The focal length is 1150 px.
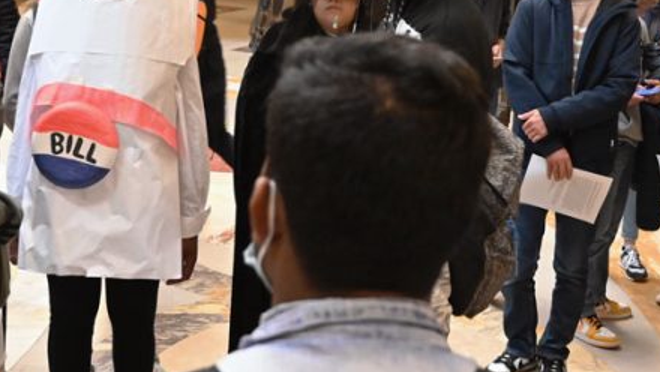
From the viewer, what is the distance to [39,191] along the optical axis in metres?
2.97

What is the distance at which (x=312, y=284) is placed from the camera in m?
1.04

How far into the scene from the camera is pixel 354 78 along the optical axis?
1017 mm

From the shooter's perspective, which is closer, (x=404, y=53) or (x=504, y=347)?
(x=404, y=53)

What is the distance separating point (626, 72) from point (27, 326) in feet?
8.35

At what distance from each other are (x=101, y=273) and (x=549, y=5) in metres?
2.09

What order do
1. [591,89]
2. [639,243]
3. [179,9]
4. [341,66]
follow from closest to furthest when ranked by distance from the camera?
1. [341,66]
2. [179,9]
3. [591,89]
4. [639,243]

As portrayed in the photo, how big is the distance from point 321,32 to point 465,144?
2.11 meters

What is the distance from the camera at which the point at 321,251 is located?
1.03 meters

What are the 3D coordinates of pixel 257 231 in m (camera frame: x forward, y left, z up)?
(1.09, 0.07, -0.04)

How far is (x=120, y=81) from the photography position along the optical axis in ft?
9.52

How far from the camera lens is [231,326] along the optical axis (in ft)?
10.5

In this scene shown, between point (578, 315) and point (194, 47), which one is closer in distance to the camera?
point (194, 47)

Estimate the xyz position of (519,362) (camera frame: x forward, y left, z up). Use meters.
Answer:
(4.37, -0.72, -0.67)

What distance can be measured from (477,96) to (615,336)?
3.99 m

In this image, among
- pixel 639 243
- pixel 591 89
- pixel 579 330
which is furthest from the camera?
pixel 639 243

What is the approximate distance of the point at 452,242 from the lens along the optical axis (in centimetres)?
107

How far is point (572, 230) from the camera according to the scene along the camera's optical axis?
4258mm

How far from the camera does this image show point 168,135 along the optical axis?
2983mm

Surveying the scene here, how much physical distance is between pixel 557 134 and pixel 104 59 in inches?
75.4

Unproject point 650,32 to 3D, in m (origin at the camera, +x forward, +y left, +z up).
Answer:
(5.25, -1.47, 0.70)

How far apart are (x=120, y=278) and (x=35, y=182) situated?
1.17 ft
